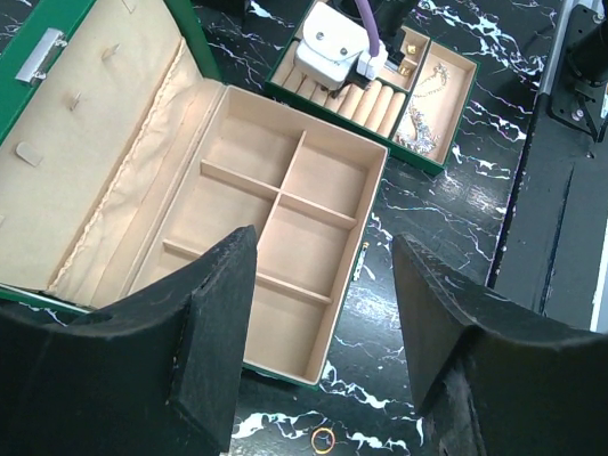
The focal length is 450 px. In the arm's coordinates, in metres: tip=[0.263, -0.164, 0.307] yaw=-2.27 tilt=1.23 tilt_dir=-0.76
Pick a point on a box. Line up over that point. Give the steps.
Box: at (116, 160)
Going straight down, the gripper lands at: (267, 314)
Gap right in the picture ≈ -0.124 m
Gap up in the picture ≈ 0.097 m
Picture right, in the arm's axes = (cos(yaw), sin(yaw)) = (cos(-2.27), sin(-2.27)) = (-0.644, -0.765)
Picture up, in the arm's axes = (-sin(yaw), cos(yaw)) = (0.765, -0.644)
Move = gap right × picture right + gap up × picture up = -0.124 × (-0.644, -0.765) + 0.097 × (0.765, -0.644) = (0.154, 0.032) m
Target = tip + move = (0.263, -0.164) + (0.154, 0.032) = (0.417, -0.132) m
Length of the move = √(0.154² + 0.032²) = 0.157 m
Lined up before moving (within 0.02 m)? 0.157 ≥ 0.02, so no
